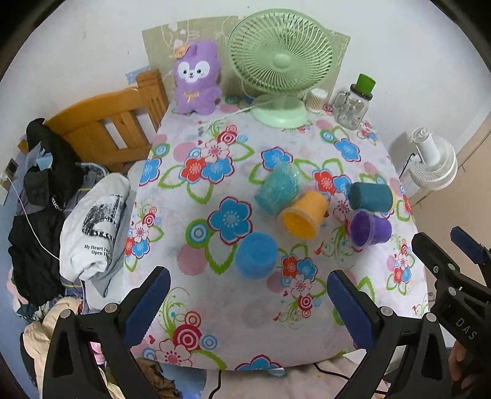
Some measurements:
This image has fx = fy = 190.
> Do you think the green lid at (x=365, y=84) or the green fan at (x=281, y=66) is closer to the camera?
The green fan is closer to the camera.
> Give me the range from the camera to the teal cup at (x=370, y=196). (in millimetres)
336 mm.
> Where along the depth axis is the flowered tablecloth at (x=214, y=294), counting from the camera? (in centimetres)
Roughly 30.1 cm.
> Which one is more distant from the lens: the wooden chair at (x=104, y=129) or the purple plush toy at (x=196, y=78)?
The wooden chair is farther.
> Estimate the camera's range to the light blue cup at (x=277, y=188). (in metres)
The camera is 0.323 m from the light blue cup at (x=277, y=188).
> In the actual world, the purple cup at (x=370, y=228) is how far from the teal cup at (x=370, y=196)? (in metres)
Estimated: 0.076 m.
